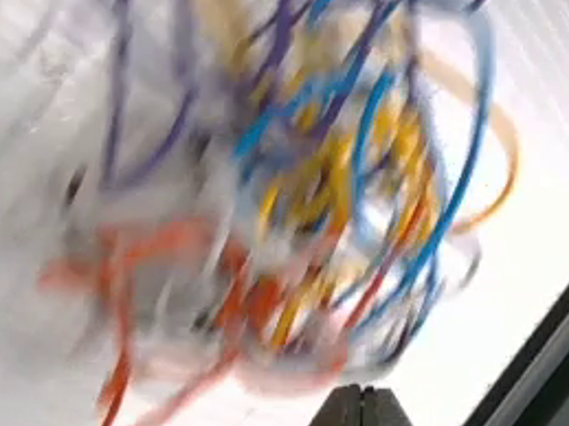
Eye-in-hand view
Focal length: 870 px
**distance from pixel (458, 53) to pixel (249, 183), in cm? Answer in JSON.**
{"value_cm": 6.1}

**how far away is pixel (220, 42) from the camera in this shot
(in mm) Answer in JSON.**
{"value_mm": 177}

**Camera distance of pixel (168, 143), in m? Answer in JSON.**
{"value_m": 0.179}

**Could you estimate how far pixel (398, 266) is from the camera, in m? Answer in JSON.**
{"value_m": 0.219}

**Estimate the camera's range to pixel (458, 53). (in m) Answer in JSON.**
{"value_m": 0.209}

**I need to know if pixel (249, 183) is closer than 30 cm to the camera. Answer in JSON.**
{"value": true}

